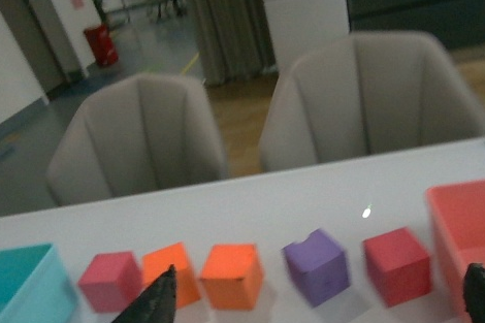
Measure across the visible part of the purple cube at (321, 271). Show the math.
Physical size ≈ 7.7 cm
Opposite edges: (305, 241), (334, 295)
Apparent size = √((334 - 305)² + (295 - 241)²) = 61 px
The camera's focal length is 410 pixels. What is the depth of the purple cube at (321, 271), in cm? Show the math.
Depth = focal length × physical size / apparent size = 410 × 7.7 / 61 = 51.8 cm
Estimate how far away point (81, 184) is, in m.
1.010
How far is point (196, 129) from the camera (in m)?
0.948
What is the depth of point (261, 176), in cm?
80.0
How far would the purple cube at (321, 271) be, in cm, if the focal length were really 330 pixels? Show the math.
Depth = focal length × physical size / apparent size = 330 × 7.7 / 61 = 41.7 cm
